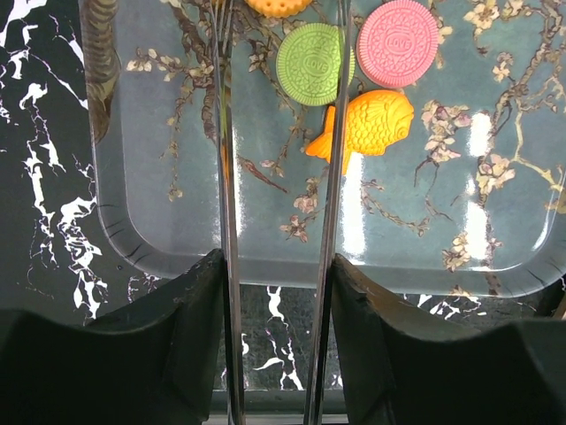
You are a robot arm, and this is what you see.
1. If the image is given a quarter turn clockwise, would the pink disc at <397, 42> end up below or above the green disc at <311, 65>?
Below.
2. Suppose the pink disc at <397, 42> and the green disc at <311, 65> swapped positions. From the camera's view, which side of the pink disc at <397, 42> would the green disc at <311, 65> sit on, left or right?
Right.
